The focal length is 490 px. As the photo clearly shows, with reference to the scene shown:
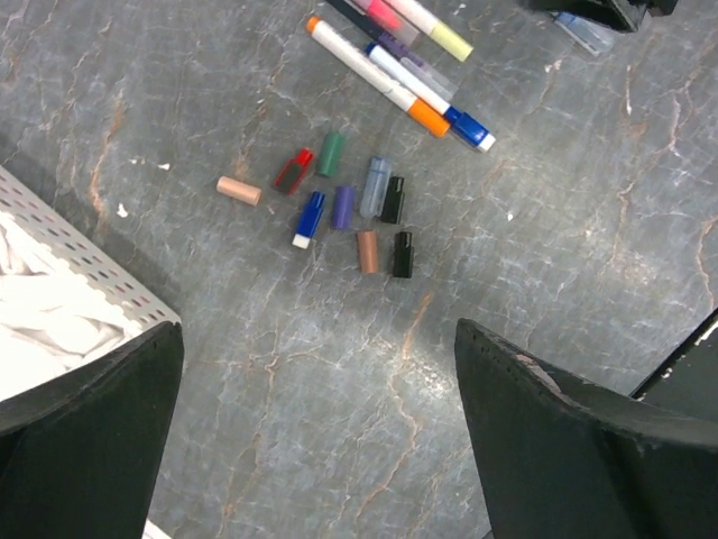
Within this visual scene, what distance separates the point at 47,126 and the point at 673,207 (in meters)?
0.464

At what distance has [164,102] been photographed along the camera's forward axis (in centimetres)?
34.5

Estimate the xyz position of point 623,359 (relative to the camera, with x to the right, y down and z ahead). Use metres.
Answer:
(0.198, 0.068, 0.377)

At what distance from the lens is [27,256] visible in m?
0.277

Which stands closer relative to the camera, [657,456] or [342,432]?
[657,456]

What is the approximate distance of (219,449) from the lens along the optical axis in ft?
1.235

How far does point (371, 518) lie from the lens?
1.268ft

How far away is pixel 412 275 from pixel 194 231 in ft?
0.545

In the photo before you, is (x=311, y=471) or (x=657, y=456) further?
(x=311, y=471)

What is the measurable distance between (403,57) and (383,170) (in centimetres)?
8.0

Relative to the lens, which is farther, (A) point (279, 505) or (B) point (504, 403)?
(A) point (279, 505)

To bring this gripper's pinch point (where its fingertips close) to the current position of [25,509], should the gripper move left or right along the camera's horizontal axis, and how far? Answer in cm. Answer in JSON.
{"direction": "left", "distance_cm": 3.5}

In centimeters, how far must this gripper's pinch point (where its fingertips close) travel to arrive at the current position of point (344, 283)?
21.6

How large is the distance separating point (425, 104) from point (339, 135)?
6.4cm

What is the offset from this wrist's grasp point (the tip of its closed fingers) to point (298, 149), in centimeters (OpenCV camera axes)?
(-3.1, -10.6, 20.4)

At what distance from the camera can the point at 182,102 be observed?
1.133 ft

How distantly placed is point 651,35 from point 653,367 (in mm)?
239

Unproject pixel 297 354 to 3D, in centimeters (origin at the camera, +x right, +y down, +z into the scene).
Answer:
(-4.7, 6.5, 36.9)

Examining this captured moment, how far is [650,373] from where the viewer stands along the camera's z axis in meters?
0.379

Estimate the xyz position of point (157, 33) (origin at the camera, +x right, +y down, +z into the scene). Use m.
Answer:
(-0.146, -0.171, 0.339)

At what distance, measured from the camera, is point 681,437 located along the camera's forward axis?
0.214 ft

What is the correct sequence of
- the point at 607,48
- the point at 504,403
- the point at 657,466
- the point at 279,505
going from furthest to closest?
1. the point at 279,505
2. the point at 607,48
3. the point at 504,403
4. the point at 657,466

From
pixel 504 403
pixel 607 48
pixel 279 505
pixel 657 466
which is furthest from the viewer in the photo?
pixel 279 505

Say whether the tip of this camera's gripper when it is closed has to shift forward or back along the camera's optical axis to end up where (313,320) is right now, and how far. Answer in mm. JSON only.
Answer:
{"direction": "forward", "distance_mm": 218}

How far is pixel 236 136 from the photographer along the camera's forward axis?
0.349 m

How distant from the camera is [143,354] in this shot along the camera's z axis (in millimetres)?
112

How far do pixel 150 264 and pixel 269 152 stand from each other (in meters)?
0.124
